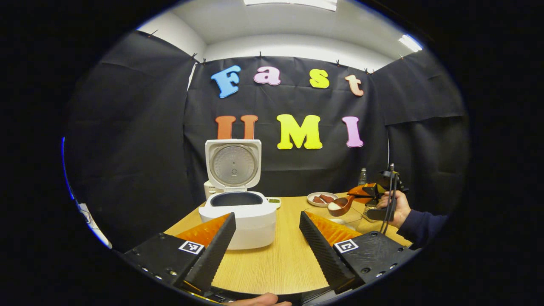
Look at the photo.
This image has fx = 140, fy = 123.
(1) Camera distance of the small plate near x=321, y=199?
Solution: 78.2 centimetres.
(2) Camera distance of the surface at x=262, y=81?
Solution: 94.8 centimetres.
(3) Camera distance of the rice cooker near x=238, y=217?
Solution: 28.7 centimetres.
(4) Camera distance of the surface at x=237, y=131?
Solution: 95.4 centimetres.
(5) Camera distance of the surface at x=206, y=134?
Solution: 91.4 centimetres.
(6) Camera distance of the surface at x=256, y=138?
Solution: 97.3 centimetres.
